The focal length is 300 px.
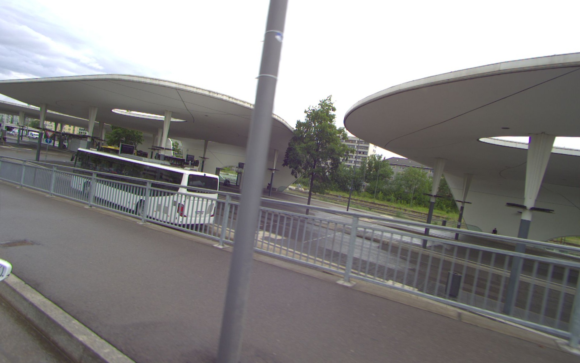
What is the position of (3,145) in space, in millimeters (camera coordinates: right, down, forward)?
(-54409, -8020, 56399)

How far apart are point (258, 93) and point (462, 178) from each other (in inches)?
1573

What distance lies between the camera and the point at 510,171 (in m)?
23.0

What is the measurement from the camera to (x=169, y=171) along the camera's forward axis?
51.8 ft

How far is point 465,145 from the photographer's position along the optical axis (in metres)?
17.8

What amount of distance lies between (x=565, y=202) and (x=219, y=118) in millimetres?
38879

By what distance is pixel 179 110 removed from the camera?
20.9m

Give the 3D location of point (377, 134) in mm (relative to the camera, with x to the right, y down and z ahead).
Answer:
(5142, -3171, 17739)

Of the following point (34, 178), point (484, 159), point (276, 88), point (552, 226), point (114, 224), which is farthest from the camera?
point (552, 226)

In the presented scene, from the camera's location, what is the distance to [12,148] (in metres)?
56.7

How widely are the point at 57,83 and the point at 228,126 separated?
12513 millimetres

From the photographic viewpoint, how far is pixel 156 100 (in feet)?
63.9

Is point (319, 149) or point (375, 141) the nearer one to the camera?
point (375, 141)

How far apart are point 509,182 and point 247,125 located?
1179 inches

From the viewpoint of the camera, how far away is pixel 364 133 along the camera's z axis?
760 inches

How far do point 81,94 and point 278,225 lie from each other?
25.5 metres

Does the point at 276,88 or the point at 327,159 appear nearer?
the point at 276,88

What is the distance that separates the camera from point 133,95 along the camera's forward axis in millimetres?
19498

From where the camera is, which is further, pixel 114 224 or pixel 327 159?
pixel 327 159

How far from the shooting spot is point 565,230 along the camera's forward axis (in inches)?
1335

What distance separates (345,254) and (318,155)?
36.3 ft

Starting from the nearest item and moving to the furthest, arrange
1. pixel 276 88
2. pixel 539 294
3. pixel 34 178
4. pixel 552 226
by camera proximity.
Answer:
1. pixel 276 88
2. pixel 34 178
3. pixel 539 294
4. pixel 552 226

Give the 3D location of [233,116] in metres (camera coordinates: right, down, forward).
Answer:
(-4.03, -4.92, 20.71)
